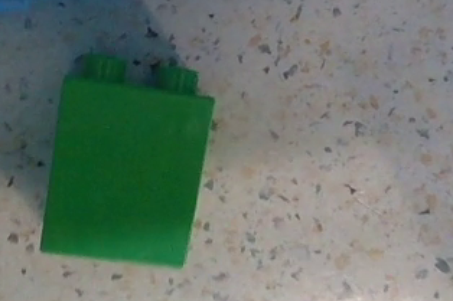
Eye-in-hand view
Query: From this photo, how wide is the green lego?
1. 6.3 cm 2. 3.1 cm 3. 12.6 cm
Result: 2
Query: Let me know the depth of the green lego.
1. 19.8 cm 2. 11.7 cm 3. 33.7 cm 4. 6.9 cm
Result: 2
